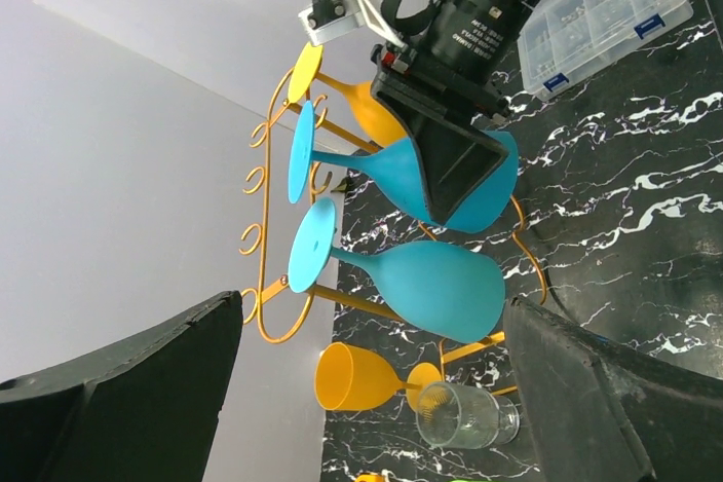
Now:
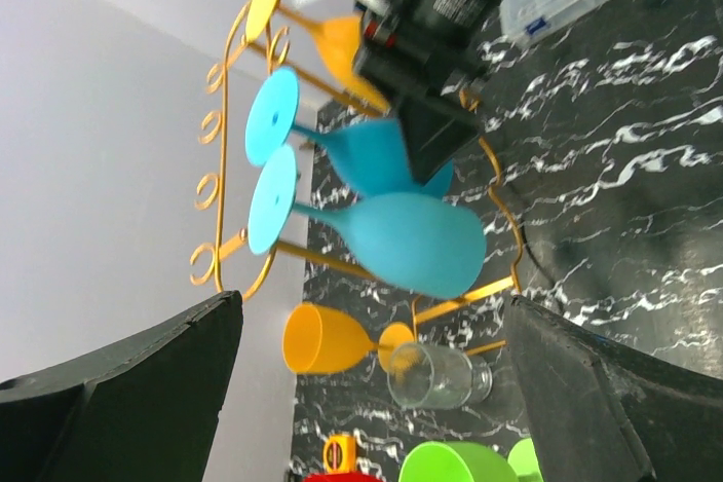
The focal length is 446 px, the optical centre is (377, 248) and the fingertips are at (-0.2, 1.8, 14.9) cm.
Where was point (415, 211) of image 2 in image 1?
[440, 257]
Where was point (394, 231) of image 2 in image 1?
[418, 273]
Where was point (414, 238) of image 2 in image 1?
[437, 280]
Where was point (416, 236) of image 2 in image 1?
[438, 278]
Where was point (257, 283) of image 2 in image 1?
[296, 325]
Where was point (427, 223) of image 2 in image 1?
[451, 268]
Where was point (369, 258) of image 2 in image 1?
[395, 298]
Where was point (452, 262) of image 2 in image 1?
[474, 302]
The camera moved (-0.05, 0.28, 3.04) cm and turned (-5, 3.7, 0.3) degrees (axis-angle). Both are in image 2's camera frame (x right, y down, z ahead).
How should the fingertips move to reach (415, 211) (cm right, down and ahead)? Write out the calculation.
In image 1: (440, 257)
Lens distortion: small
Without the rotation = (440, 257) rotated by (5, -3.7, -0.3) degrees = (411, 218)
Disparity in y = 218 - 211 = 7 px, too small to triangulate
Depth ≈ 33.5 cm
Right of the camera = (x - centre x) * depth / focal length = (415 - 377) * 33.5 / 446 = 2.9 cm
Down from the camera = (y - centre y) * depth / focal length = (211 - 248) * 33.5 / 446 = -2.8 cm
From the fingertips = (right, down, depth) - fingertips = (2.9, -2.8, 33.5) - (-0.2, 1.8, 14.9) = (3.1, -4.6, 18.6) cm
Between the fingers? no
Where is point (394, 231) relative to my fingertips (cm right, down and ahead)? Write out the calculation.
In image 1: (418, 273)
Lens distortion: small
Without the rotation = (418, 273) rotated by (5, -3.7, -0.3) degrees = (389, 234)
Disparity in x = 389 - 394 = -5 px, too small to triangulate
Depth ≈ 32.6 cm
Right of the camera = (x - centre x) * depth / focal length = (394 - 377) * 32.6 / 446 = 1.2 cm
Down from the camera = (y - centre y) * depth / focal length = (231 - 248) * 32.6 / 446 = -1.2 cm
From the fingertips = (right, down, depth) - fingertips = (1.2, -1.2, 32.6) - (-0.2, 1.8, 14.9) = (1.4, -3.0, 17.7) cm
Between the fingers? no
